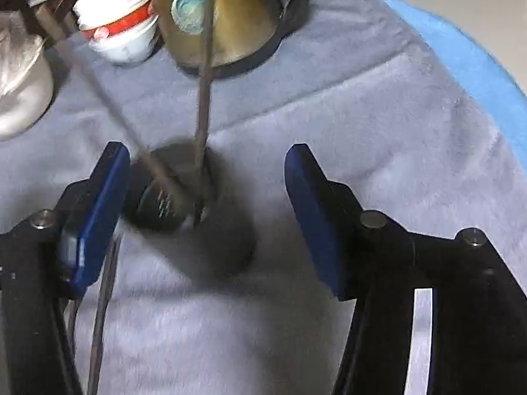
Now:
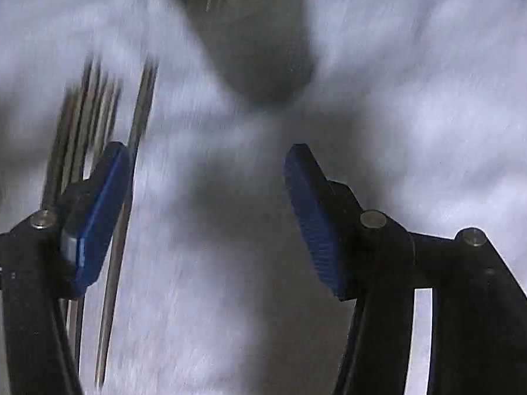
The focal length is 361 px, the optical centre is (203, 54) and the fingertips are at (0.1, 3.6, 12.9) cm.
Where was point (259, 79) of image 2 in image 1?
[209, 268]
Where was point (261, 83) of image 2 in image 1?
[210, 270]
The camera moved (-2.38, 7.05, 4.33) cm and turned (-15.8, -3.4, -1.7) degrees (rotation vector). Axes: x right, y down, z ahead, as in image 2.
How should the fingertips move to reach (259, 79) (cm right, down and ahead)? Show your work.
Match in image 1: (209, 268)
Lens distortion: too large to triangulate
Depth ≈ 21.6 cm
Right of the camera = (x - centre x) × depth / focal length = (259 - 203) × 21.6 / 361 = 3.4 cm
Down from the camera = (y - centre y) × depth / focal length = (79 - 54) × 21.6 / 361 = 1.5 cm
Offset = (right, down, depth) - fingertips = (3.4, 1.5, 21.6) - (0.1, 3.6, 12.9) = (3.3, -2.1, 8.7) cm
Would the fingertips close on that exact spot? no
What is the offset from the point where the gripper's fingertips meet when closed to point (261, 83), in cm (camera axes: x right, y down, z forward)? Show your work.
Match in image 1: (210, 270)
Lens distortion: too large to triangulate
Depth ≈ 21.8 cm
Right of the camera = (x - centre x) × depth / focal length = (261 - 203) × 21.8 / 361 = 3.5 cm
Down from the camera = (y - centre y) × depth / focal length = (83 - 54) × 21.8 / 361 = 1.8 cm
Offset = (right, down, depth) - fingertips = (3.5, 1.8, 21.8) - (0.1, 3.6, 12.9) = (3.4, -1.8, 8.9) cm
Would the fingertips close on that exact spot? no
